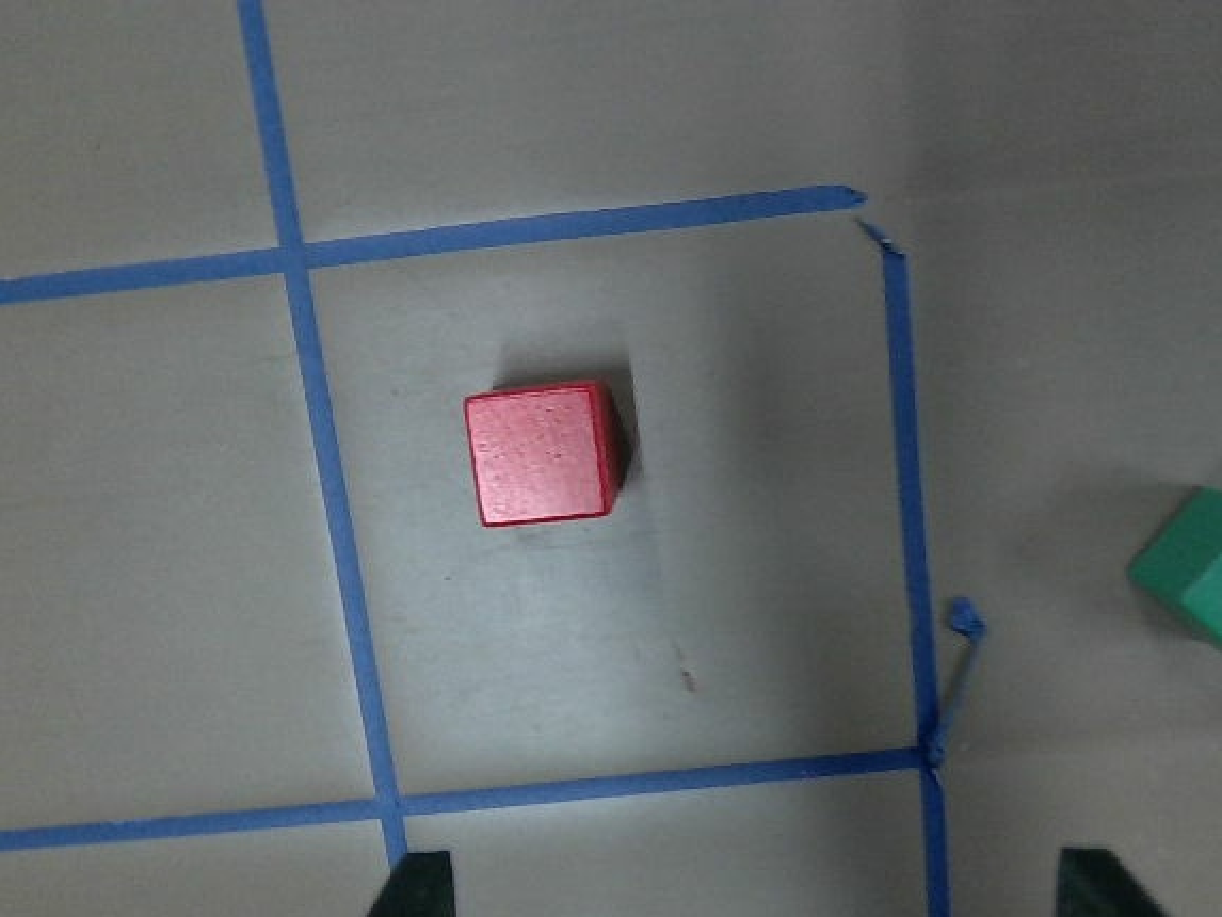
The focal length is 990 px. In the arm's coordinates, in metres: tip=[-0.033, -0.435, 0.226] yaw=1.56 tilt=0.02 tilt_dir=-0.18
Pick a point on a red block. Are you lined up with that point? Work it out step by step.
Red block: pixel (544, 442)
Where the gripper would land: (721, 570)
Error right in the picture ≈ -0.065 m
Error up in the picture ≈ 0.058 m
Picture right, in the arm's axes = (cos(yaw), sin(yaw)) = (cos(1.56), sin(1.56)) = (0.011, 1.000)
Picture up, in the arm's axes = (-sin(yaw), cos(yaw)) = (-1.000, 0.011)
Move = error right × picture right + error up × picture up = -0.065 × (0.011, 1.000) + 0.058 × (-1.000, 0.011) = (-0.059, -0.064) m
Goal = tip + move = (-0.033, -0.435) + (-0.059, -0.064) = (-0.092, -0.499) m
Distance to move = √((-0.059)² + (-0.064)²) = 0.087 m
Lined up (within 0.02 m)? 0.087 ≥ 0.02, so no
